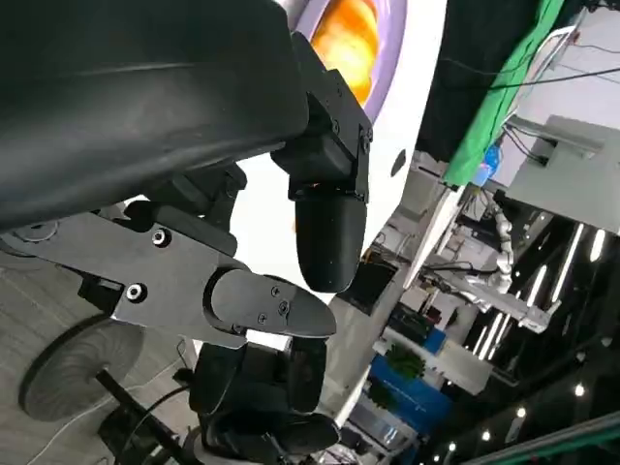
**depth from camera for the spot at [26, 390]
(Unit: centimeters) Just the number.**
105.8

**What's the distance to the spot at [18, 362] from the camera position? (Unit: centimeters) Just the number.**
100.6

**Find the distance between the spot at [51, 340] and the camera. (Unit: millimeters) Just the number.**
1063

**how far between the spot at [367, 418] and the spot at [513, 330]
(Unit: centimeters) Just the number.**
222.5

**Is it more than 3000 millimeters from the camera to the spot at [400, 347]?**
yes

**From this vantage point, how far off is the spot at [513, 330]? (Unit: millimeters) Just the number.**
4880

